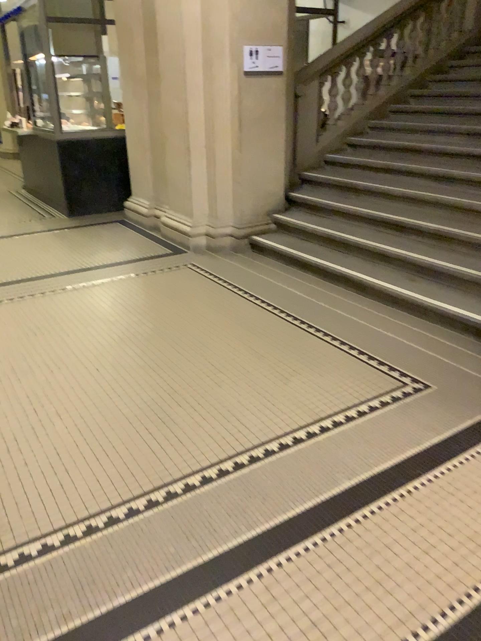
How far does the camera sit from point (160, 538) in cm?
190

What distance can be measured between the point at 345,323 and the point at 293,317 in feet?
1.20

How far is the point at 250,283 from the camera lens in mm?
4414

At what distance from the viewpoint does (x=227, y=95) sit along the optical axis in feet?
15.9

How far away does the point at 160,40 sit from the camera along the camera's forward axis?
498cm

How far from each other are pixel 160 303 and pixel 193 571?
2485mm

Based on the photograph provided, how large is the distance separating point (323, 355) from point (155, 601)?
1.85 metres

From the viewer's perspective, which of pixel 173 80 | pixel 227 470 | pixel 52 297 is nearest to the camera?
pixel 227 470

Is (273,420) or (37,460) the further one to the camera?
(273,420)

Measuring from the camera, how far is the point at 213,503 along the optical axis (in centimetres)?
205

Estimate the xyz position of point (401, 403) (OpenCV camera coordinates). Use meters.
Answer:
(0.81, 0.45, 2.69)

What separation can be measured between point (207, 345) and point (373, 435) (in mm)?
1277

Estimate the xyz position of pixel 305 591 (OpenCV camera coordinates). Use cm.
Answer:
(21, 88, 168)

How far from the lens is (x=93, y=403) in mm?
2732

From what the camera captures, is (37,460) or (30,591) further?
(37,460)

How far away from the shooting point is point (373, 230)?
4680 millimetres

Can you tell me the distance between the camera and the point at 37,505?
6.70 ft

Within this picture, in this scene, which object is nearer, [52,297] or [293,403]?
[293,403]

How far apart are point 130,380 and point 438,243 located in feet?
8.93

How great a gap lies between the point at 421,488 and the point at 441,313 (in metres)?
1.78

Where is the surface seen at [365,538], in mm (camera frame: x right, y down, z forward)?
(444, 791, 1876)

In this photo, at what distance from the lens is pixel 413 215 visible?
445 centimetres

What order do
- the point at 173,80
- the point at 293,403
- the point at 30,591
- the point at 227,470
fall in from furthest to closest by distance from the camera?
the point at 173,80, the point at 293,403, the point at 227,470, the point at 30,591
